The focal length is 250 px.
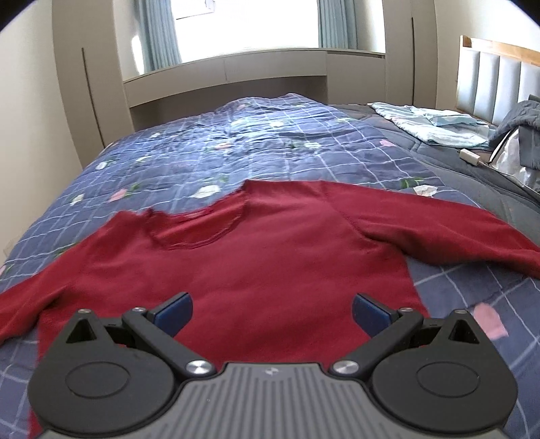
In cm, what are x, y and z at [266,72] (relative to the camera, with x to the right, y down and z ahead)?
(-4.4, -105.5, 140.0)

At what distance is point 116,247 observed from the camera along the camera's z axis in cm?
30.3

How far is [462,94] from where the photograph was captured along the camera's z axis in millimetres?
1056

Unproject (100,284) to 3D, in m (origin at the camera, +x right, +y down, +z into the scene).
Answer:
(-0.209, 0.060, 0.247)

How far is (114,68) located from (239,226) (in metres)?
1.72

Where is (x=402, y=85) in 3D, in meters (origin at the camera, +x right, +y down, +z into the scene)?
(1.004, -1.155, 1.507)

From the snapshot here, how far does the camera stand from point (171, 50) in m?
1.48

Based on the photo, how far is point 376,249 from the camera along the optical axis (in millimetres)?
240

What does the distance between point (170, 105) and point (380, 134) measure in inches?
65.67

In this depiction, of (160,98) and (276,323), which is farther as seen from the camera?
(160,98)

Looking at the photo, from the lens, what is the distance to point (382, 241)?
9.80 inches

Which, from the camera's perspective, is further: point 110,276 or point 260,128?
point 260,128

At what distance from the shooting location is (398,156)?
1.463 feet

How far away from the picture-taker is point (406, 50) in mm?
1325

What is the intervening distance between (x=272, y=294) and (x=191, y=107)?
1846mm

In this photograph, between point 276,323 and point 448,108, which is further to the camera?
point 448,108

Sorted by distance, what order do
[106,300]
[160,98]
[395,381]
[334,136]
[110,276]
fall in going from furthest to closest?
[160,98] > [334,136] > [110,276] > [106,300] > [395,381]

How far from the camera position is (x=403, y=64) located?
1402 millimetres

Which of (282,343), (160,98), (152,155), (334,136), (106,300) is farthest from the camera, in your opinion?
(160,98)

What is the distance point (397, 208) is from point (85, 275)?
417 mm

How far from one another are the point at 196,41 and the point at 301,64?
987 mm

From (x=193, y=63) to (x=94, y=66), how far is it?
2.414 feet

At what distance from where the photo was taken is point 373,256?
0.24 meters
